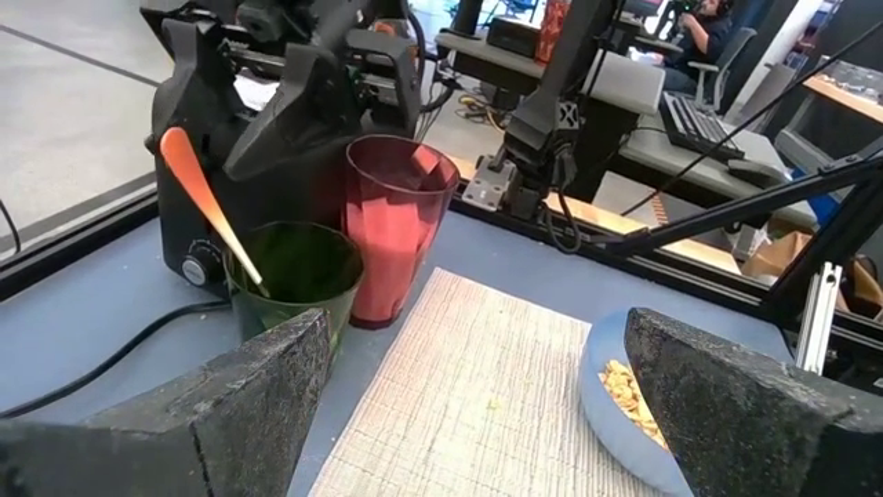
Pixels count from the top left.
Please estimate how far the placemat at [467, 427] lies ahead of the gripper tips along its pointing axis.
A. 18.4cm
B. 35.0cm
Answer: A
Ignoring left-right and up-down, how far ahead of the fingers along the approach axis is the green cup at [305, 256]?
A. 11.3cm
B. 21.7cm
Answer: B
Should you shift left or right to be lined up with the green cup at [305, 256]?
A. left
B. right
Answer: A
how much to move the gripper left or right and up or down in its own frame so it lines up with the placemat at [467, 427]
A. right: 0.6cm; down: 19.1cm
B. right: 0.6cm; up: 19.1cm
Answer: A
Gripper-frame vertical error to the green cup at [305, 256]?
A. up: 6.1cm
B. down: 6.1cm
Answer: B
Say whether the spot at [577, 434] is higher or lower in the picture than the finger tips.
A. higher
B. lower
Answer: B
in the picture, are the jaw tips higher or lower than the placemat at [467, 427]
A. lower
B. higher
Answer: B
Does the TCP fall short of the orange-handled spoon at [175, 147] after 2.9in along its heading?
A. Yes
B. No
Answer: A
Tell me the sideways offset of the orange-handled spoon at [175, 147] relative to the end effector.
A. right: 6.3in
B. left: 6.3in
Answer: B
